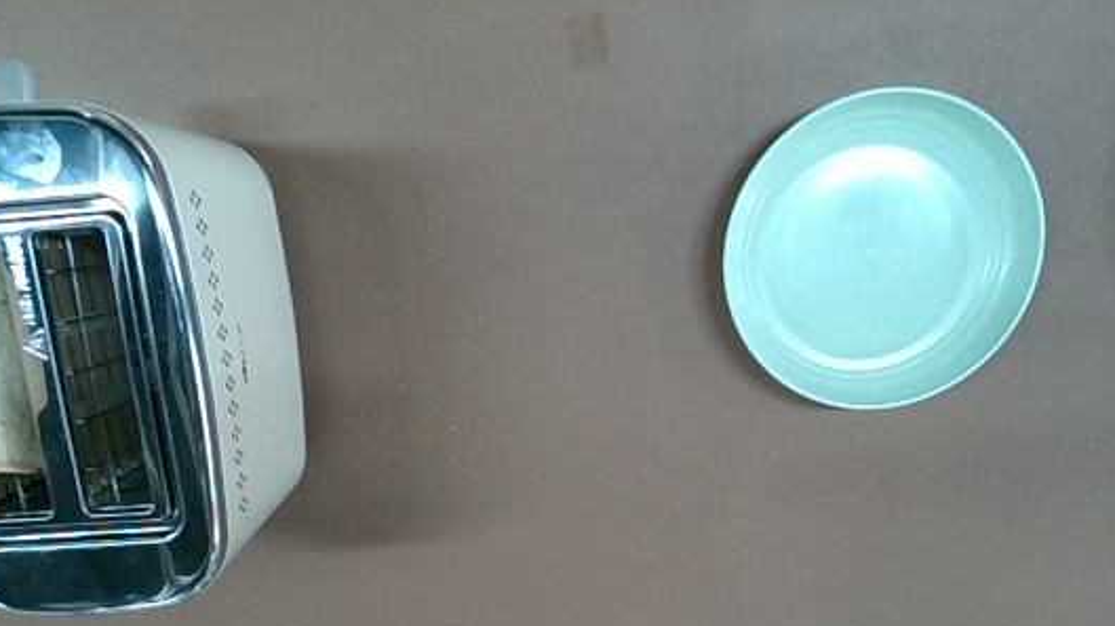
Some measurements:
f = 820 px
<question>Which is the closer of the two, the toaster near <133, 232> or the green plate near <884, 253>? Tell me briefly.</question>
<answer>the toaster</answer>
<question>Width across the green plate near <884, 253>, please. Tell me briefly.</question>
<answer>Best guess: 20.0 cm.</answer>
